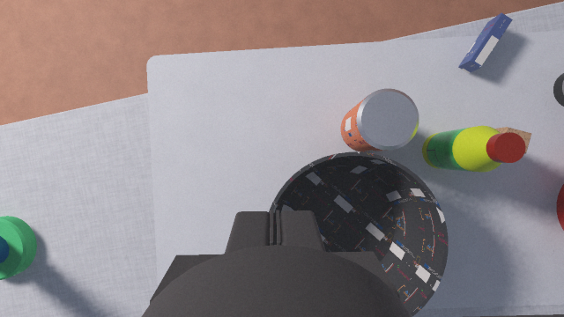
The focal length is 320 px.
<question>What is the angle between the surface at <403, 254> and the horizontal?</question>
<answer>70 degrees.</answer>
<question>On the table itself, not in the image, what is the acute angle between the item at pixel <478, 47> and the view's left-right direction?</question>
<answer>57 degrees.</answer>
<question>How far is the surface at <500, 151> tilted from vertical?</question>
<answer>89 degrees.</answer>
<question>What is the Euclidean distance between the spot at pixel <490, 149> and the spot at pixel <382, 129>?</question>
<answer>10.5cm.</answer>
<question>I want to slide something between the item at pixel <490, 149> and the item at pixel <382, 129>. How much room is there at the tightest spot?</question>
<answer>5.5cm.</answer>
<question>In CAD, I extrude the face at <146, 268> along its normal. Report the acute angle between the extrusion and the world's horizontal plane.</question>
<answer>90 degrees.</answer>
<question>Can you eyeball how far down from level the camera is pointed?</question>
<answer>88 degrees.</answer>
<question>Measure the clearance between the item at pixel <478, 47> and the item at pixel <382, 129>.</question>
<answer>12.7cm.</answer>
